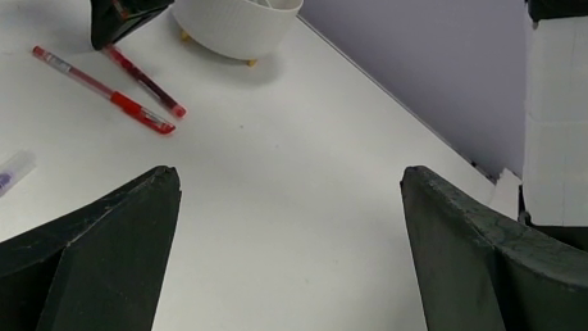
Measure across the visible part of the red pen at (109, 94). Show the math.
Actual span: about 14.9 cm
Endpoints: (34, 47), (171, 132)
Span in pixels = sqrt((171 - 34)^2 + (132 - 47)^2) = 161 px
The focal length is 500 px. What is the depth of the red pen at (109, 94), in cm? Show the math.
Depth = focal length * actual span / span in pixels = 500 * 14.9 / 161 = 46.3 cm
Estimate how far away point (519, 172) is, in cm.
78.1
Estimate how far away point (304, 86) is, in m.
0.672
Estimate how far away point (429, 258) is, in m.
0.116
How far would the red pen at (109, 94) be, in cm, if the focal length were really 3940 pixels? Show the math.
Depth = focal length * actual span / span in pixels = 3940 * 14.9 / 161 = 364.6 cm
